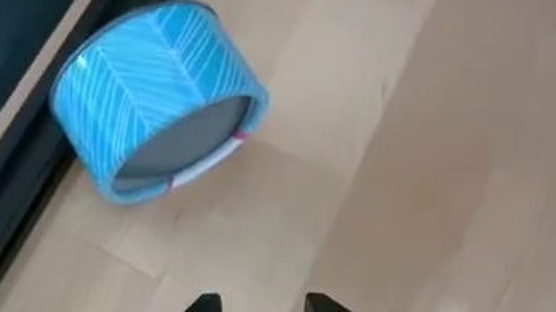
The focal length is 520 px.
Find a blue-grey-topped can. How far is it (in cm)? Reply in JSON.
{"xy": [160, 96], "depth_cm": 14.0}
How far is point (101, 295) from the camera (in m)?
0.188
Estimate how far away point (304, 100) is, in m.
0.208
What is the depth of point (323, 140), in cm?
20.4
